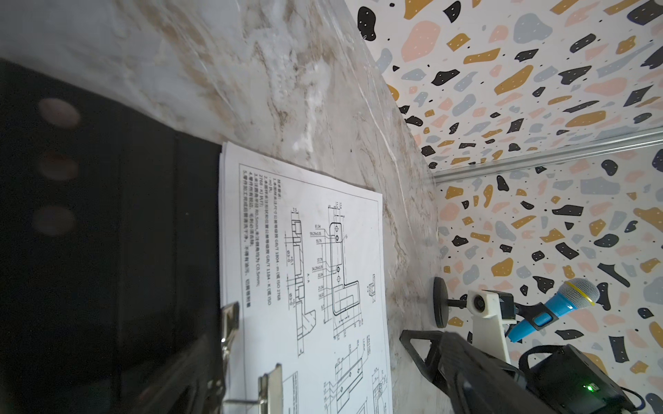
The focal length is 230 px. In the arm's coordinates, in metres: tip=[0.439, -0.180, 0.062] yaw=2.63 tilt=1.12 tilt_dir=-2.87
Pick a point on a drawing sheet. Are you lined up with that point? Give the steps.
Drawing sheet: at (302, 268)
Where the gripper would land if it went straight down: (251, 334)
Gap right in the picture ≈ 0.038 m
Gap up in the picture ≈ 0.032 m
Picture right, in the arm's axes = (cos(yaw), sin(yaw)) = (cos(2.63), sin(2.63)) = (-0.872, 0.490)
Picture up, in the arm's axes = (-sin(yaw), cos(yaw)) = (-0.490, -0.872)
Move = gap right × picture right + gap up × picture up = 0.038 × (-0.872, 0.490) + 0.032 × (-0.490, -0.872) = (-0.049, -0.009) m
New position = tip + move = (0.439, -0.180) + (-0.049, -0.009) = (0.390, -0.189) m
Length of the move = √((-0.049)² + (-0.009)²) = 0.050 m
Lined up (within 0.02 m)? 0.050 ≥ 0.02, so no
